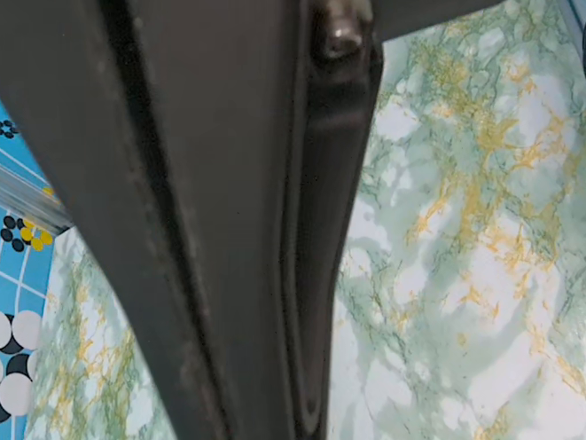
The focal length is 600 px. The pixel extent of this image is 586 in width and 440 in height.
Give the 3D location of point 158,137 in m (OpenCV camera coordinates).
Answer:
(-0.015, -0.008, 0.064)

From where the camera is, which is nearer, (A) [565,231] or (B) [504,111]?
(A) [565,231]

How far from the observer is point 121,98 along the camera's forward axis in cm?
6.2

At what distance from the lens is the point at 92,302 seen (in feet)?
2.465

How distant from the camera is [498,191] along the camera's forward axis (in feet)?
1.591

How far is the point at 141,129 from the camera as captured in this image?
0.208 ft

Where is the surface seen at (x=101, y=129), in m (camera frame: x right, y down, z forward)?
(-0.020, -0.009, 0.063)

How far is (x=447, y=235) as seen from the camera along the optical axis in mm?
493

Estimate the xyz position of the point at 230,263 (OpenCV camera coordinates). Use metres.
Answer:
(-0.007, 0.005, 0.064)

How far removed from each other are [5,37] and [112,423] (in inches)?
24.82

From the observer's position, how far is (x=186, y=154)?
0.062 m

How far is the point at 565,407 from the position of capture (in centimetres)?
38.6

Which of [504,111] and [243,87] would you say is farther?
[504,111]

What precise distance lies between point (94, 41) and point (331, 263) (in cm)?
4.6

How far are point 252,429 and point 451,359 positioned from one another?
1.312ft

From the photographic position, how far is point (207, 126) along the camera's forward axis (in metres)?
0.061

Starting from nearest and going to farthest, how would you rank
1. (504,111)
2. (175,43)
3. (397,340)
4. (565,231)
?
(175,43) → (565,231) → (397,340) → (504,111)

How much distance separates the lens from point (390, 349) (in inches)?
18.65

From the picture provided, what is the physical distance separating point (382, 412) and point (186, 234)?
1.375 ft

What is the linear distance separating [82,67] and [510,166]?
1.535ft

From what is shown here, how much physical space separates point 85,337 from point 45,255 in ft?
0.754

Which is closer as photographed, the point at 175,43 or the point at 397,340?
the point at 175,43

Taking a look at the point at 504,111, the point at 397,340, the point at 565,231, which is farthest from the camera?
the point at 504,111
